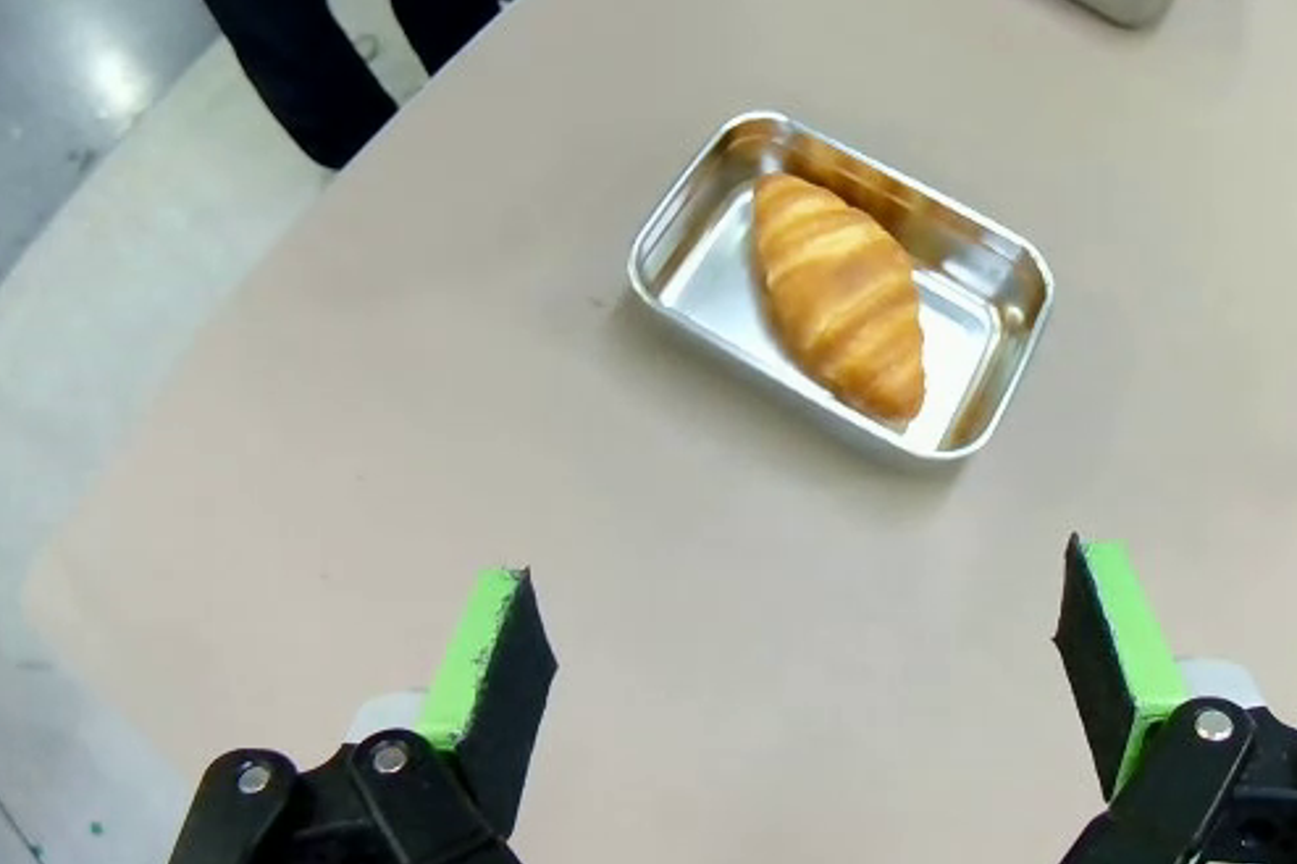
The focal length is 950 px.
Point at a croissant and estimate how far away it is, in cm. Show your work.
Pixel: (844, 300)
Endpoints: (770, 314), (913, 281)
Span in pixels = sqrt((913 - 770)^2 + (314 - 281)^2) = 147 px
True span: about 7.2 cm
Distance from the camera = focal length * true span / span in pixels = 950 * 7.2 / 147 = 46.5 cm
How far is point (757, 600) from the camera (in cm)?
42.0
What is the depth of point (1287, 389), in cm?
50.3
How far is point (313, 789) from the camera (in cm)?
9.1
